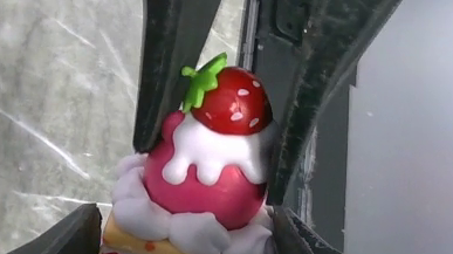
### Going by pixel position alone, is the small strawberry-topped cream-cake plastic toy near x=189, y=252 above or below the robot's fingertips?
below

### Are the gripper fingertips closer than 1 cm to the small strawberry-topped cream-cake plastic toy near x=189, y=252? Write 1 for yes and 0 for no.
0

